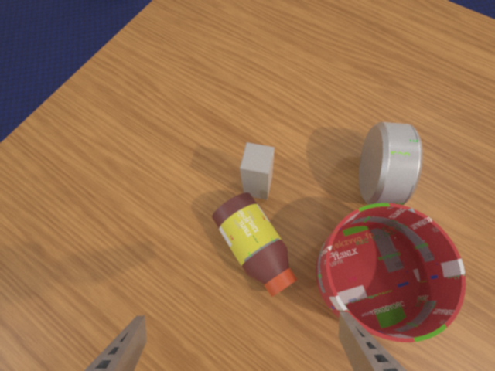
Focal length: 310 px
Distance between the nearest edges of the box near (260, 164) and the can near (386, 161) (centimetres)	9.9
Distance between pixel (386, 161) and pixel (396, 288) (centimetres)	13.3
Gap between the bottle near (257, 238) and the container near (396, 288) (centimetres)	2.1
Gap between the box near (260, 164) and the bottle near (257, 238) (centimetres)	0.5
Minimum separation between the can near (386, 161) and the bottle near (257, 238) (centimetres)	9.5
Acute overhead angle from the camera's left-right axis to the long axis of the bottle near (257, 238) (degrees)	58
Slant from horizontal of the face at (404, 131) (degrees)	24
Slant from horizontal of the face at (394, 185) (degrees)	51
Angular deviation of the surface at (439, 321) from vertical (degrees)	1
